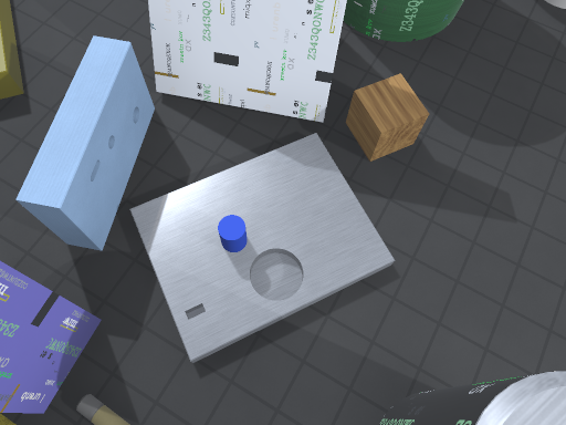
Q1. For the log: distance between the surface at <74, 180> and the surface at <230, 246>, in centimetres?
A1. 8 centimeters.

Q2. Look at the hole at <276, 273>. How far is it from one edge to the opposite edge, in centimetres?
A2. 3 centimeters.

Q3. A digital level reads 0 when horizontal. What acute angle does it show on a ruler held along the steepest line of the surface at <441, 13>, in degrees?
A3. 85°.

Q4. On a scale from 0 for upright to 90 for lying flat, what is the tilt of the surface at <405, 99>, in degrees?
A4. 90°.

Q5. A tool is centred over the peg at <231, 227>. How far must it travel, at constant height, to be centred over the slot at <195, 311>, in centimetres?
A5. 4 centimeters.

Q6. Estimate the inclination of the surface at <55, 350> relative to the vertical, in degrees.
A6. 0°.

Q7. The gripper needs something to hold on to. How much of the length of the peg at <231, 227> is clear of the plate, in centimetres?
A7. 2 centimeters.

